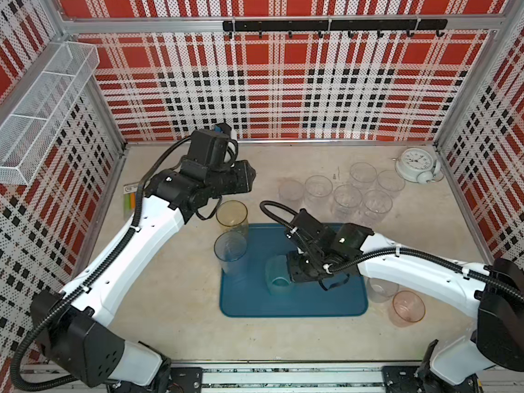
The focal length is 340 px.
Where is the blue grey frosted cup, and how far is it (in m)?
(238, 265), 0.889 m
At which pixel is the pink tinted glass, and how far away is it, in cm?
(406, 308), 85.5 cm
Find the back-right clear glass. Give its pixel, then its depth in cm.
(389, 180), 113.0 cm
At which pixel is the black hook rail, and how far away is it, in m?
(411, 25), 0.899 m
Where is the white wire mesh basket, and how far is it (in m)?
(14, 156), 0.693 m
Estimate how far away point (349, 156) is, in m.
1.201
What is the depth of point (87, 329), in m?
0.392
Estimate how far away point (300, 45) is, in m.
0.985
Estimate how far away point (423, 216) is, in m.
1.036
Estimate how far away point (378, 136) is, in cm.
126.3
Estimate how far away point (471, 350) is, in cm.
51.9
